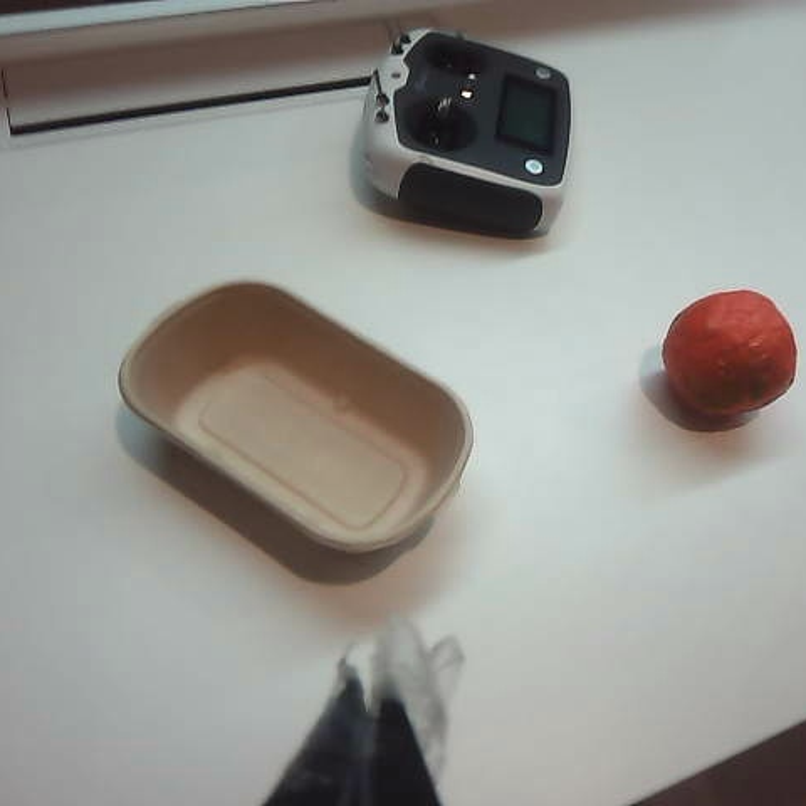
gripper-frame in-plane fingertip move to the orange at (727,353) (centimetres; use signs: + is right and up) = (16.8, -10.4)
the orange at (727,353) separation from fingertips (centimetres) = 38.2
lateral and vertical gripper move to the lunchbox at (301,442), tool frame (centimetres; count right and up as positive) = (-7.4, -15.3)
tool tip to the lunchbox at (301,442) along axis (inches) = 12.2
